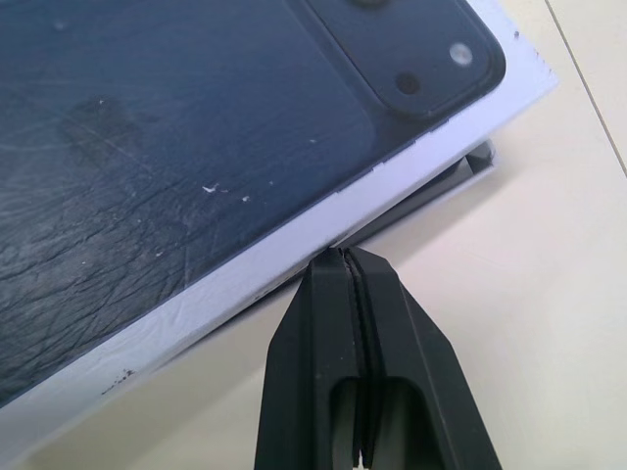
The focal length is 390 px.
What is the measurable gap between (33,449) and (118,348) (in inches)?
0.99

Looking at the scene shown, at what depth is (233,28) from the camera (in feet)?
0.337

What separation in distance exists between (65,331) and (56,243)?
2.0cm

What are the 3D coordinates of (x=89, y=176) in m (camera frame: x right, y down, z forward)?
(-0.051, -0.013, 0.090)

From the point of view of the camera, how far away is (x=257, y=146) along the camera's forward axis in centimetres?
9.7

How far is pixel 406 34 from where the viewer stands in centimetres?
11.0

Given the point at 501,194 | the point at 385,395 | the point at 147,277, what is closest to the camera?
the point at 385,395

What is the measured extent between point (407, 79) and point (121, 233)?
8.3cm

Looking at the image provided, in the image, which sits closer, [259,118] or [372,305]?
[372,305]

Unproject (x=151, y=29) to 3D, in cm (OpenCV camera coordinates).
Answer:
(-4.0, -5.3, 9.9)

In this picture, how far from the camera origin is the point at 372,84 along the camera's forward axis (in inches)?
4.11

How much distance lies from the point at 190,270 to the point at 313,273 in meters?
0.029

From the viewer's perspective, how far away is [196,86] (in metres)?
0.098

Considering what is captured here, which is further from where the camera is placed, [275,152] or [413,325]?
[275,152]

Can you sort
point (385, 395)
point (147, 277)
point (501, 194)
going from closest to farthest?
point (385, 395), point (147, 277), point (501, 194)

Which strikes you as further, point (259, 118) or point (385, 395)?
point (259, 118)

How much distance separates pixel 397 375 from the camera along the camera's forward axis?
2.31 inches

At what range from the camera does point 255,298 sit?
8.9 cm

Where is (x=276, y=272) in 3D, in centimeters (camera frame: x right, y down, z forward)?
(-0.7, 0.9, 8.7)

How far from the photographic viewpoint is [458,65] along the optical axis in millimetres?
109

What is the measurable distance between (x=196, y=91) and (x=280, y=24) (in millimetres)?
30

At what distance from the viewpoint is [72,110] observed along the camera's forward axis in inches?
3.65

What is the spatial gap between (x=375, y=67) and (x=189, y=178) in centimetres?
5.9
